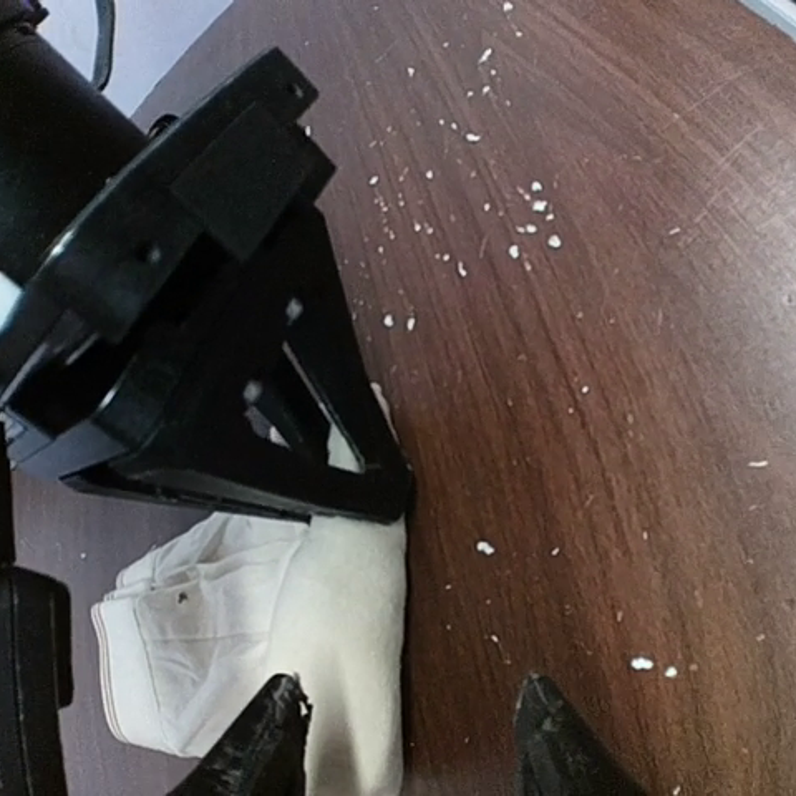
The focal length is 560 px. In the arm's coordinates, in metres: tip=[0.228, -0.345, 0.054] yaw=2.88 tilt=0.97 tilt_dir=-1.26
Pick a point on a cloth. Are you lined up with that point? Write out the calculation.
Cloth: pixel (246, 601)
Spot straight below the gripper: (520, 677)
Offset right in the picture: about -0.082 m
Offset up in the picture: about 0.019 m
Picture right, in the arm's axes = (cos(yaw), sin(yaw)) = (cos(2.88), sin(2.88)) = (-0.966, 0.259)
Picture up, in the arm's axes = (-sin(yaw), cos(yaw)) = (-0.259, -0.966)
Move = offset right * picture right + offset up * picture up = -0.082 * (-0.966, 0.259) + 0.019 * (-0.259, -0.966) = (0.074, -0.040) m
Target = tip + move = (0.228, -0.345) + (0.074, -0.040) = (0.302, -0.385) m
Length of the move = sqrt(0.074^2 + (-0.040)^2) = 0.084 m
Lined up (within 0.02 m)? 0.084 >= 0.02, so no
